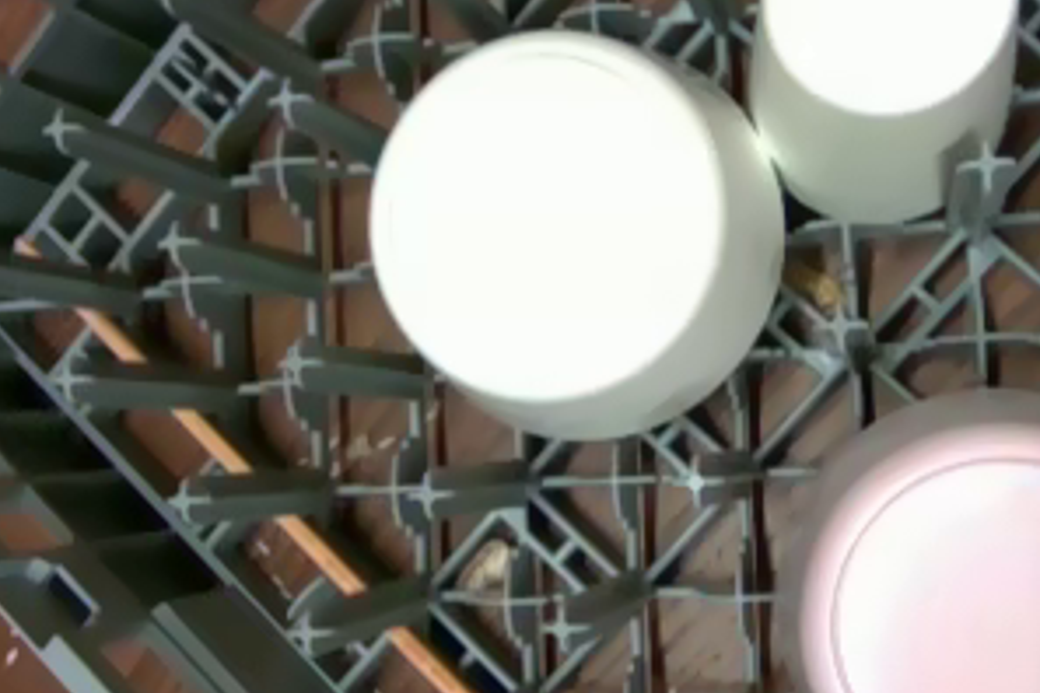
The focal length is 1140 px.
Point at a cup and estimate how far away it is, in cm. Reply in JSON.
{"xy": [576, 201], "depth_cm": 29.5}
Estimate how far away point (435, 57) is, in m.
0.391
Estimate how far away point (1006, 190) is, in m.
0.335
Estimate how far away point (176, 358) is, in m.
0.420
